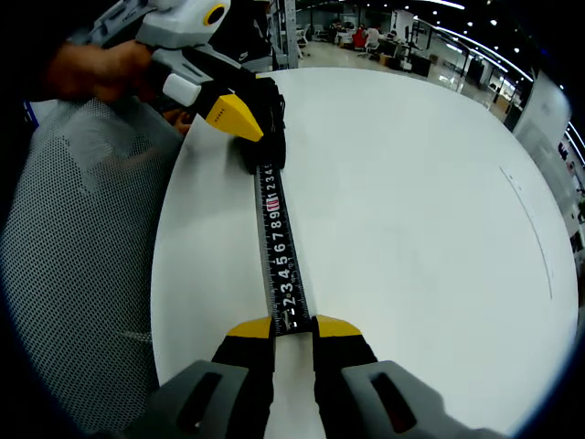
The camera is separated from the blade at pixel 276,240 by 140 millimeters.
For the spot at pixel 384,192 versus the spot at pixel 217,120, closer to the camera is the spot at pixel 217,120.
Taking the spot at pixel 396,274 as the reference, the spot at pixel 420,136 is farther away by 92 millimeters.
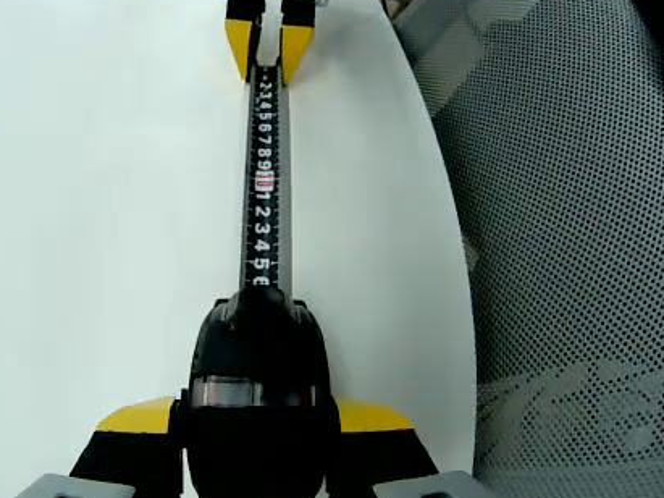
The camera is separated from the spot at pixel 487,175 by 243 millimeters.
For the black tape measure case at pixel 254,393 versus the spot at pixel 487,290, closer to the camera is the black tape measure case at pixel 254,393.
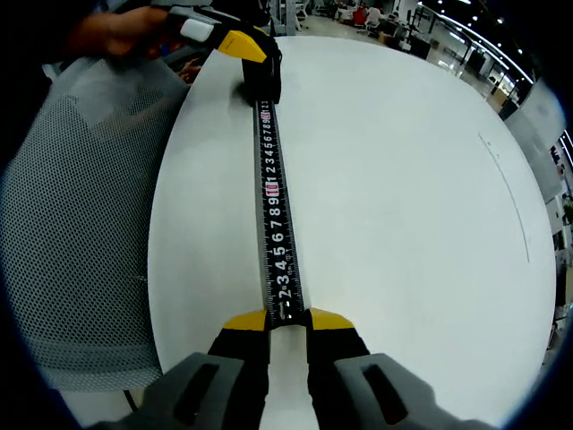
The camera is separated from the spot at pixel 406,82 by 257 millimeters.
